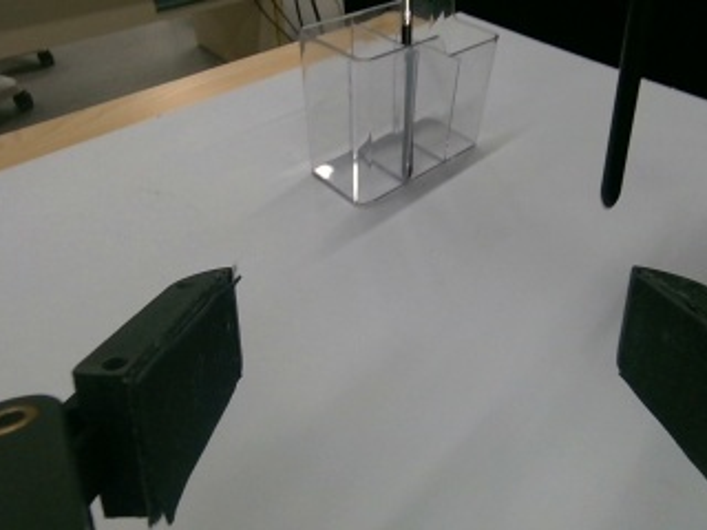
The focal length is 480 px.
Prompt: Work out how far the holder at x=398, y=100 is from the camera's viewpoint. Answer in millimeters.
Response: ~287 millimeters

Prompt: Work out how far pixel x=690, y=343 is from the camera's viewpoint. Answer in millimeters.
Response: ~75 millimeters

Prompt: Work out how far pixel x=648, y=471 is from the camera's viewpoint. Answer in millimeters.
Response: ~200 millimeters

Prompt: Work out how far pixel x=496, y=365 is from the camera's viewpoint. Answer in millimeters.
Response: ~239 millimeters

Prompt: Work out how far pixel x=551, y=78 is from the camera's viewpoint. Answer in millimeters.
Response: ~469 millimeters

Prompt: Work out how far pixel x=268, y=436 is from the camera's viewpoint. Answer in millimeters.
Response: ~216 millimeters

